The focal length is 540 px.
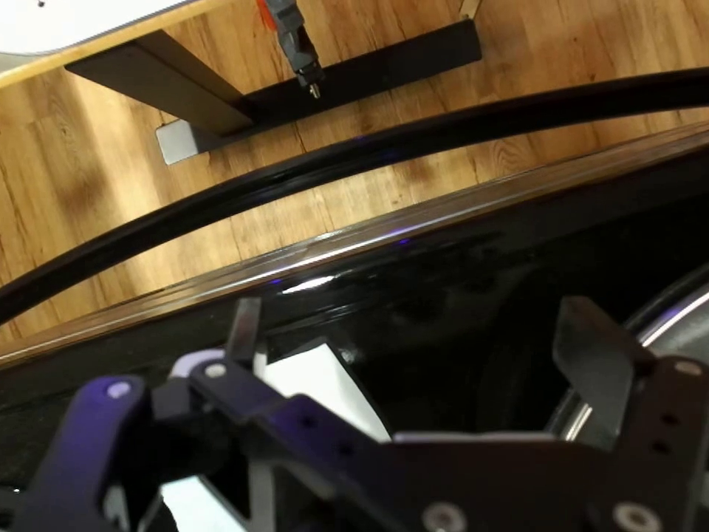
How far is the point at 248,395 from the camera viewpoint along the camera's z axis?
0.104m

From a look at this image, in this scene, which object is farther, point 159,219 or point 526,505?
point 159,219

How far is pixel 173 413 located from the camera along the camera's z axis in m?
0.106

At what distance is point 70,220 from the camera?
47.08 inches

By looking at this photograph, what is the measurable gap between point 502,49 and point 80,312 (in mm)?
1076

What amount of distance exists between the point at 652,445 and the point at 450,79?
1121mm

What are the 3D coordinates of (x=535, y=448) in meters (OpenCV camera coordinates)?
(0.030, 0.030, 0.092)

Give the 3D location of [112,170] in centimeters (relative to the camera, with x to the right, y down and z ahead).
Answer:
(-54.3, -21.5, 117.9)

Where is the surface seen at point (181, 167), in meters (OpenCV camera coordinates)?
(-0.382, -0.217, 1.168)

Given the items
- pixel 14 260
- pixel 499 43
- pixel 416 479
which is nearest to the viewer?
pixel 416 479

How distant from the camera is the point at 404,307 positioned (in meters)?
0.278

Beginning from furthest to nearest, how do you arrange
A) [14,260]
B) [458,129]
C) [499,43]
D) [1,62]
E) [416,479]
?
[14,260]
[499,43]
[1,62]
[458,129]
[416,479]

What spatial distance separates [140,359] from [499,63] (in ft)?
3.385

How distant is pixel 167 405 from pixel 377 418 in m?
0.187

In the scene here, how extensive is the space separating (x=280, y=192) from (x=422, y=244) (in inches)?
4.69

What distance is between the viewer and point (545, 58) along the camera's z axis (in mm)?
1113

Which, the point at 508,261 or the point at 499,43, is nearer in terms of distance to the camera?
the point at 508,261

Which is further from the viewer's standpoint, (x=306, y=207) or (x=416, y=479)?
(x=306, y=207)

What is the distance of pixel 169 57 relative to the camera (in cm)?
60.9

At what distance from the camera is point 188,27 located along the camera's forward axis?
1.151 m

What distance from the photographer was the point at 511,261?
0.273 m

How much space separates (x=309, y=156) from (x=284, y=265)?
0.086m

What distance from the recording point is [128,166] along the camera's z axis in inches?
46.29
